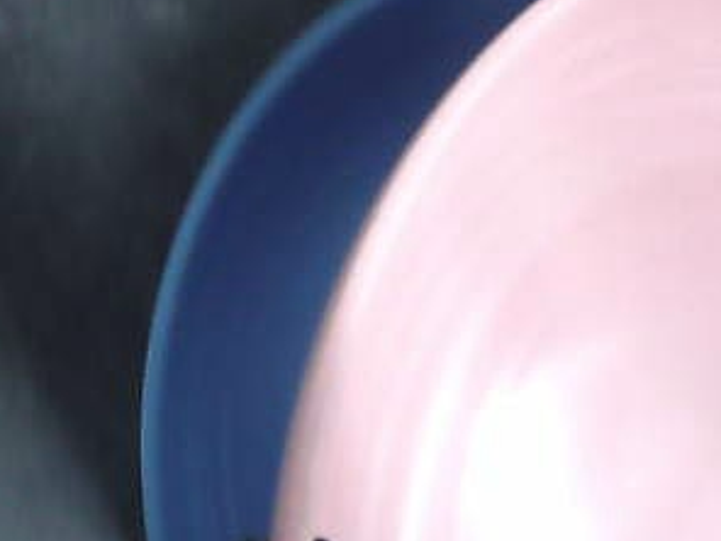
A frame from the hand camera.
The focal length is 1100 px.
Query: Along the optical axis, what's the offset from pixel column 325, row 444 to pixel column 281, row 296? No need to be exact. Reply in plain English.
Result: Approximately 4 inches.
Query: which one is more distant pixel column 602, row 176 or pixel column 415, row 520
Reply in plain English.
Result: Pixel column 602, row 176, it's more distant.
Query: please estimate depth for pixel column 378, row 28
No need to be exact. Reply in plain English.
Result: Approximately 8 inches.
Query: What is the depth value of pixel column 291, row 478? No need to be exact. Reply in plain English.
Result: Roughly 4 inches from the viewpoint.
Query: Next, the distance between pixel column 505, row 130 and pixel column 281, row 296. No need to be exact. Reply in plain English.
Result: Roughly 3 inches.
Query: Pixel column 505, row 130 is how far from the camera? No need to be exact. Reply in plain English.
Result: About 5 inches.
